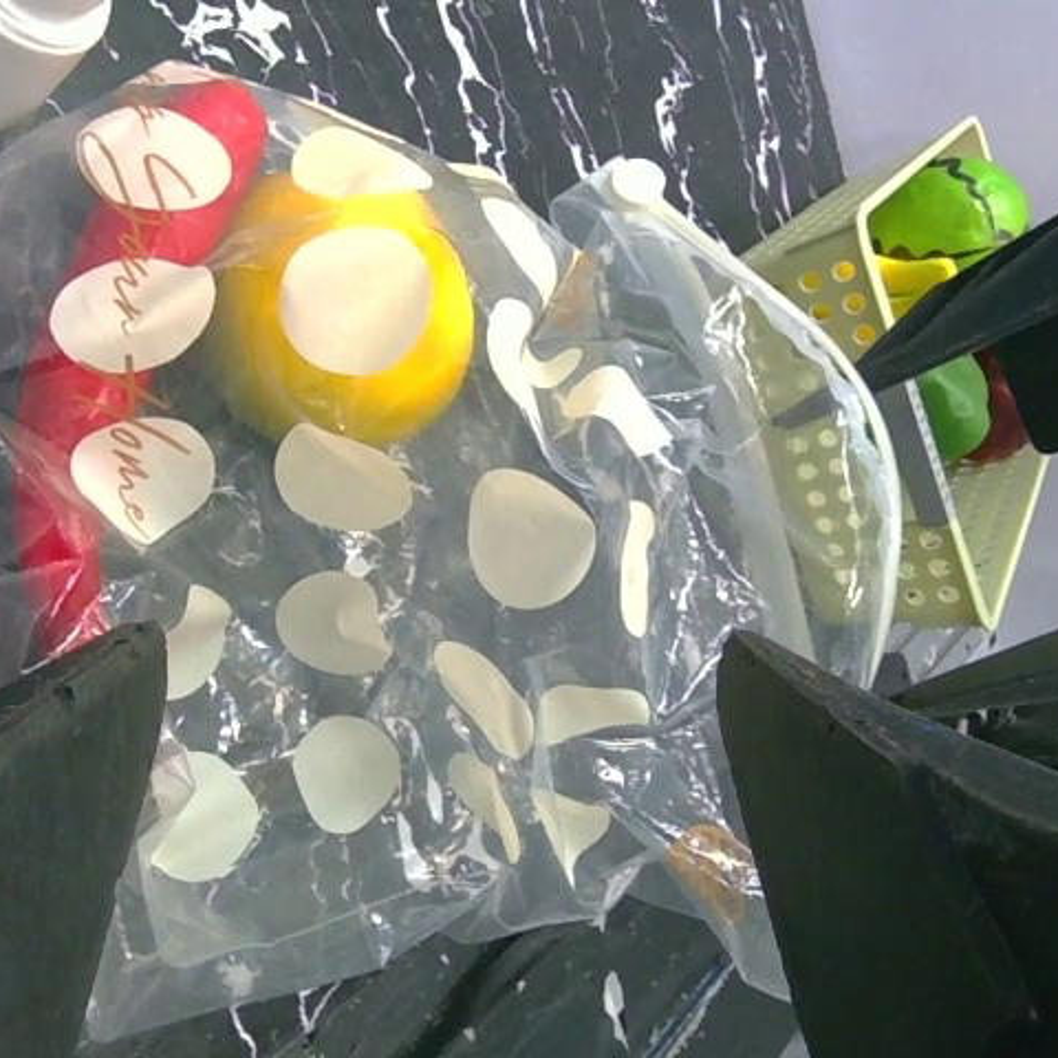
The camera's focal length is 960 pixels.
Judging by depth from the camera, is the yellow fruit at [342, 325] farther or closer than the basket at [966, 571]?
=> closer
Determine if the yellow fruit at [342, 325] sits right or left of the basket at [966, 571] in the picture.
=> left
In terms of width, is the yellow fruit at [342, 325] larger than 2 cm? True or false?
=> true
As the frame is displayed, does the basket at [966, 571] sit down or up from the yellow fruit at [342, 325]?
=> down
